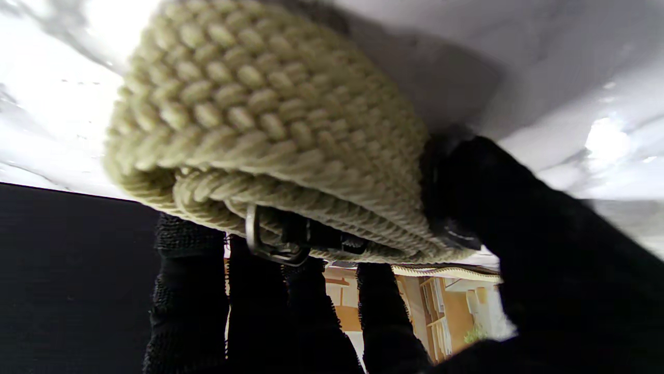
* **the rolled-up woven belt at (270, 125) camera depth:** 1.9 inches
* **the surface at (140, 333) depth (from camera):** 6.4 inches
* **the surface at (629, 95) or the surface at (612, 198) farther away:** the surface at (612, 198)
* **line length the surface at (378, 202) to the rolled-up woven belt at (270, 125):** 1.1 inches
